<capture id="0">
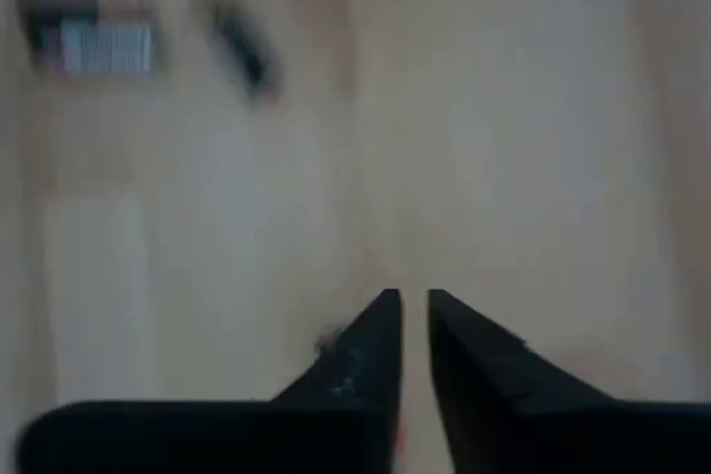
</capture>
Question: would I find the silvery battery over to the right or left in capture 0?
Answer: Left.

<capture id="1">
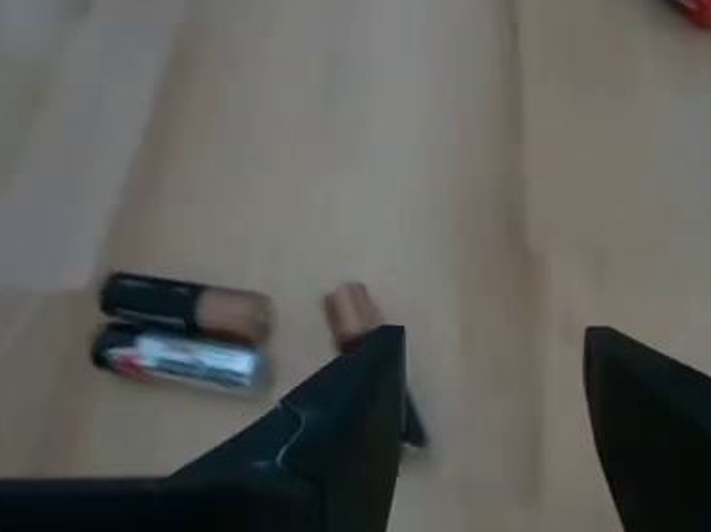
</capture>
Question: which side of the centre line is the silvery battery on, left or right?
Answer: Left.

